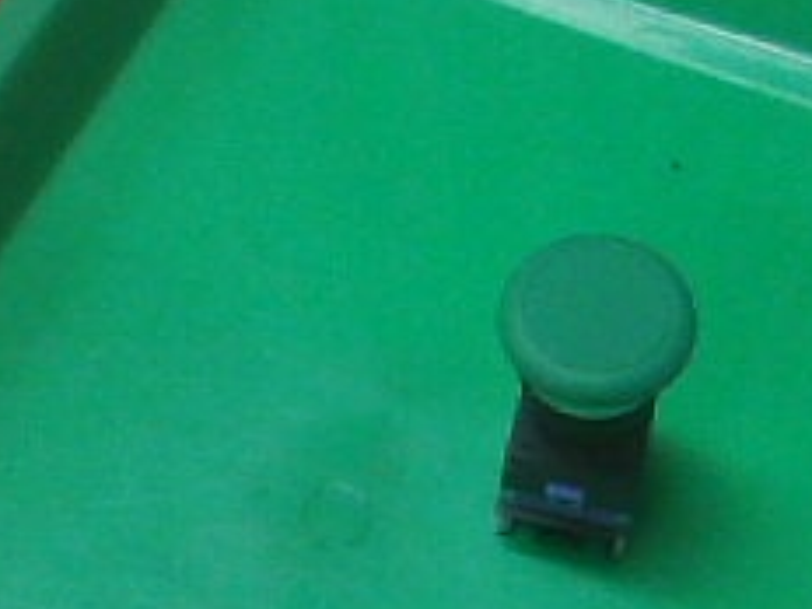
Tell me the width of the green button at pixel (600, 316) in the real world. Give it in centimetres. 3.8
